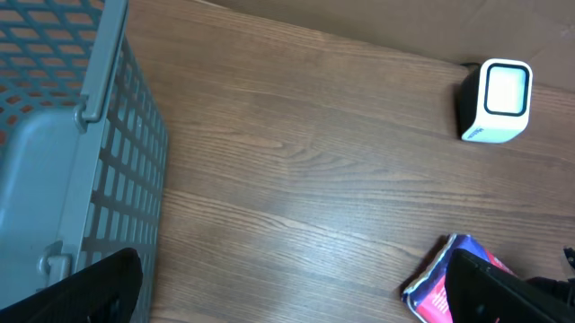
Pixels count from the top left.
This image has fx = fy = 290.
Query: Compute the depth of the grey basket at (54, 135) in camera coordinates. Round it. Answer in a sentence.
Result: Measured from the camera, the grey basket at (54, 135) is 0.48 m away.
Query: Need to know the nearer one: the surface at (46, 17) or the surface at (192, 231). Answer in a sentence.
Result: Between the surface at (192, 231) and the surface at (46, 17), the nearer to the camera turns out to be the surface at (46, 17).
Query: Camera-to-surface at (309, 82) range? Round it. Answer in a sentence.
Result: Measured from the camera, the surface at (309, 82) is 0.55 m away.
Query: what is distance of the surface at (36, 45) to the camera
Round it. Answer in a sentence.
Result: Along the camera's viewing axis, the surface at (36, 45) is 0.38 m out.
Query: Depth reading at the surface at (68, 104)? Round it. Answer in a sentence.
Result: Seen from the camera, the surface at (68, 104) lies at a depth of 0.48 m.
